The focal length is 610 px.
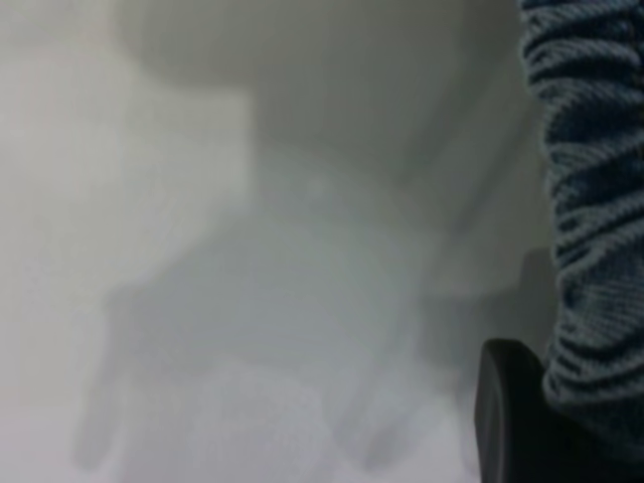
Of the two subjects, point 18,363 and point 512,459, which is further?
point 18,363

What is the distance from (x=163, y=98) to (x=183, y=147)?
1.3 centimetres

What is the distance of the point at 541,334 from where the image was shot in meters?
0.18

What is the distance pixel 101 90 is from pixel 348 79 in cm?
6.0

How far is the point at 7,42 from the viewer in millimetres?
143

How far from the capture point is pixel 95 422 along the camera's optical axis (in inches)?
6.72

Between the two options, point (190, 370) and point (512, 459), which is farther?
point (190, 370)

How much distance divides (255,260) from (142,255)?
0.03 m

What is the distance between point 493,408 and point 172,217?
9.1cm

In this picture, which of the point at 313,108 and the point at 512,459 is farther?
the point at 313,108

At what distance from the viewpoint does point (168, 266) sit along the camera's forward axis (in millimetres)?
162

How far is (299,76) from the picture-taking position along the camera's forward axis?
0.501 feet

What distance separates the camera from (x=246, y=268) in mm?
164

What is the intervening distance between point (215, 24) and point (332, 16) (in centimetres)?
2.8

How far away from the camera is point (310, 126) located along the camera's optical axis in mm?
156

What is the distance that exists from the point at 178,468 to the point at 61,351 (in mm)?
47

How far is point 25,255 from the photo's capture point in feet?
0.51

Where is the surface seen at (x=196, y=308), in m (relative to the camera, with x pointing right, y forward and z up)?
(-0.035, 0.166, -0.016)

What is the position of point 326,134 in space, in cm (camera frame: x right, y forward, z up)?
(-0.1, 15.7, 2.9)

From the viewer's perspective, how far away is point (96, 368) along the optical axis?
0.547 ft

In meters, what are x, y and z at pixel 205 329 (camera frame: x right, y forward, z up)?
(-0.033, 0.168, -0.022)
